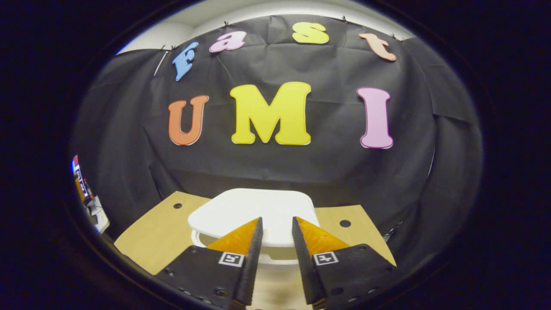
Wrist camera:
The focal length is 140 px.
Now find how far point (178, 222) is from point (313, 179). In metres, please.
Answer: 0.679 metres.
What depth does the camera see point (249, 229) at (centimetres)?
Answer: 12.8 centimetres.
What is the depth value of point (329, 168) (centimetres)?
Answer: 55.5 centimetres.
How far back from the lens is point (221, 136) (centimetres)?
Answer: 59.1 centimetres.
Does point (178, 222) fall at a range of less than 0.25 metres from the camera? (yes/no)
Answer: No.
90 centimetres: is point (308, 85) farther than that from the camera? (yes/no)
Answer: No.
